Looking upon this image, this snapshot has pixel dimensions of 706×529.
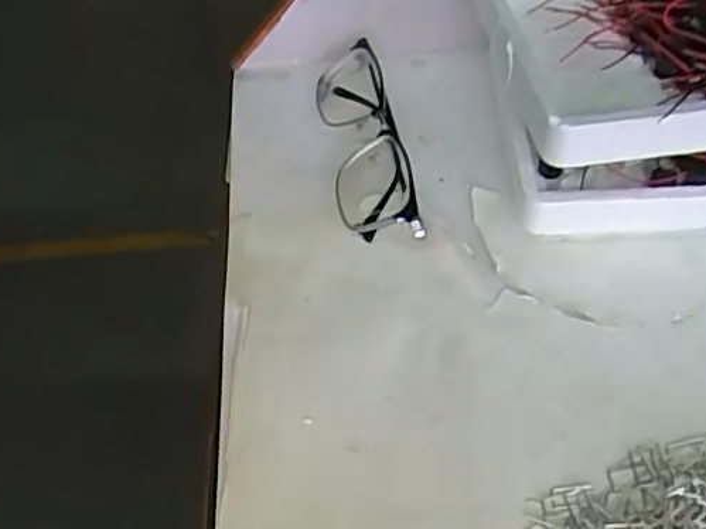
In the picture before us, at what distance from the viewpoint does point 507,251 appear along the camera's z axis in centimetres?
40.2

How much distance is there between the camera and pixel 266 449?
0.33 m

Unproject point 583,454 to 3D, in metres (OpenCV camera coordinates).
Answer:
(0.091, 0.075, 0.321)

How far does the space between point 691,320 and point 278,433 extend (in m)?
0.19

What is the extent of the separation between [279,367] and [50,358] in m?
1.12

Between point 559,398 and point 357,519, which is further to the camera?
point 559,398

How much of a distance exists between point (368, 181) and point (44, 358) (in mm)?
1091

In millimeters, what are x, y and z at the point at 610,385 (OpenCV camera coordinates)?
(108, 51, 343)

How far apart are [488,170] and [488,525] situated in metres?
0.19

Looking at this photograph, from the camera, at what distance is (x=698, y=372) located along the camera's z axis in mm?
345

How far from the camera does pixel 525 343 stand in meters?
0.36

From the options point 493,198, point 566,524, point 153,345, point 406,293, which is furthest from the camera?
point 153,345

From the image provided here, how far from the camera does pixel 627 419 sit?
0.33 metres

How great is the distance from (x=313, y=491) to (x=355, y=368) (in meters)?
0.06

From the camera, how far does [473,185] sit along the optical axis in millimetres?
425

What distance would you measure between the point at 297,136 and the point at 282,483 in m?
0.22

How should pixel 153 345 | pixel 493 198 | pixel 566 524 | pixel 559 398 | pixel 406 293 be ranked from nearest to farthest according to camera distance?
pixel 566 524 < pixel 559 398 < pixel 406 293 < pixel 493 198 < pixel 153 345

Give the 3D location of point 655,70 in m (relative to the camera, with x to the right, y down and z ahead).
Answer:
(0.142, -0.091, 0.382)

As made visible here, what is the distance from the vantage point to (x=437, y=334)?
0.37m

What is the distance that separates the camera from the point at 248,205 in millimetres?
437

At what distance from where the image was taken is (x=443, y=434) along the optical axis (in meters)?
0.33

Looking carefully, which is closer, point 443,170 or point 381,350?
point 381,350

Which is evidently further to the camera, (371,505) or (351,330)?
(351,330)
